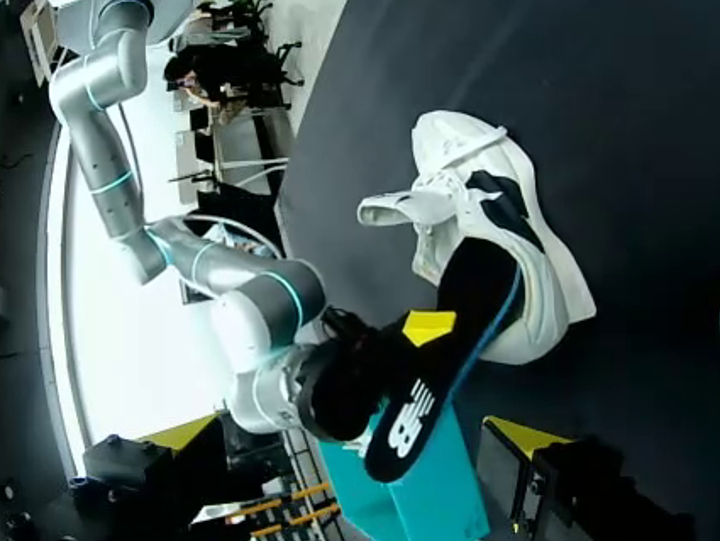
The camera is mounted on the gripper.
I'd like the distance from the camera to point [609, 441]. 26.4 centimetres
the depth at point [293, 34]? 288.8 centimetres
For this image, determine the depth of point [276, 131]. 375.1 centimetres
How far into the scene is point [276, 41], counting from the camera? 333.3 centimetres
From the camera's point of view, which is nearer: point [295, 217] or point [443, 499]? Point [443, 499]
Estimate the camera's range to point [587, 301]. 27.6 centimetres
